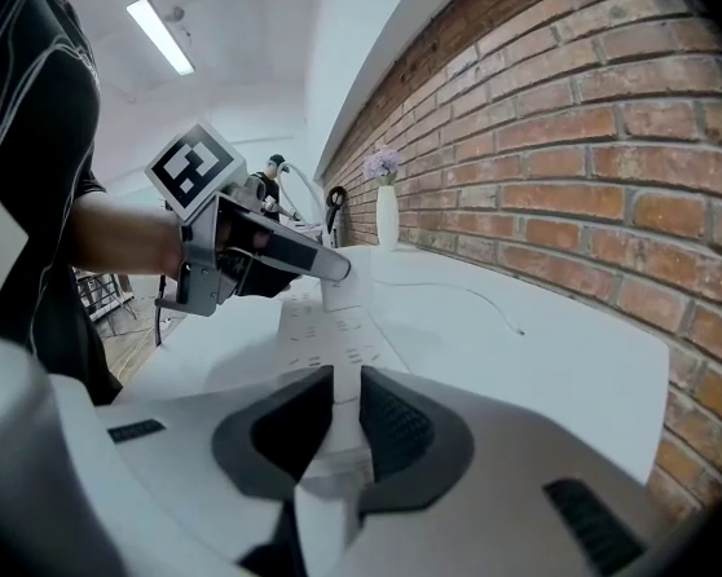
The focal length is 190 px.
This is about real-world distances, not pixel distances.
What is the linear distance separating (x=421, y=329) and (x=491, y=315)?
10.4cm

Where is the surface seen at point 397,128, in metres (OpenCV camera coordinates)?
(0.154, -0.613, 0.611)

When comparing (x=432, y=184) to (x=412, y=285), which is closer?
(x=412, y=285)

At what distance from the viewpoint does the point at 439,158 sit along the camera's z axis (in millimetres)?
472

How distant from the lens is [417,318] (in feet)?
0.807

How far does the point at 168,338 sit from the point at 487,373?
38.5 centimetres

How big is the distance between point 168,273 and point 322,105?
1670 mm

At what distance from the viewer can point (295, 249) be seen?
0.151 metres

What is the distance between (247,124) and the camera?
1.990 m

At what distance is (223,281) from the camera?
151mm

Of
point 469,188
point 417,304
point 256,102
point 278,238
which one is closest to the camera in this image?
point 278,238

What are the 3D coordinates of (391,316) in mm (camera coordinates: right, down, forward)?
(40, 37, 257)

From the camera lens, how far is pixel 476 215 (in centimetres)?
41.0

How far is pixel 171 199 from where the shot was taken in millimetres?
97

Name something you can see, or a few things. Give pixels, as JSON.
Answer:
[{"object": "strip", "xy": [317, 330]}]

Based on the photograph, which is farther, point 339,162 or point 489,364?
point 339,162

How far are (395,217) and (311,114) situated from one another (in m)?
2.143

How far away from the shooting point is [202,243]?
0.381 feet
